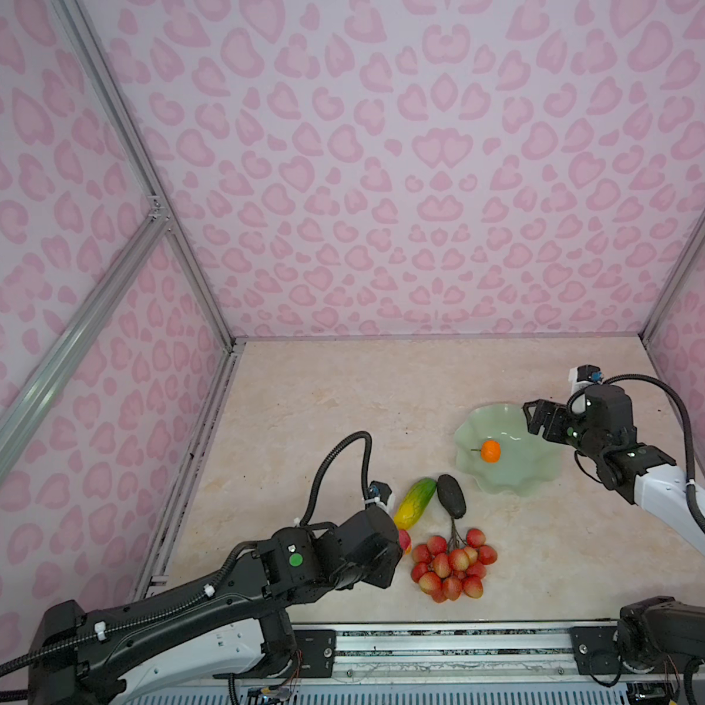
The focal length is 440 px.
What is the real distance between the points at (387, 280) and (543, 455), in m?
0.573
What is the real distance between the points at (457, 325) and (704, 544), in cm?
83.7
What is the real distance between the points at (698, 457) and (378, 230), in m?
0.923
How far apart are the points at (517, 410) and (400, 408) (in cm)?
28.4
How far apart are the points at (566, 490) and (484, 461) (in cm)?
18.5
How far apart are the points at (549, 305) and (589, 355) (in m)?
0.176
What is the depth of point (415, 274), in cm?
111.6
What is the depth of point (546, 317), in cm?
122.5
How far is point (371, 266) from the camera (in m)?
1.098
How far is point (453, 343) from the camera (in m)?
1.229
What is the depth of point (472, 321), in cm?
123.6
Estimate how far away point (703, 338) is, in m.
1.057
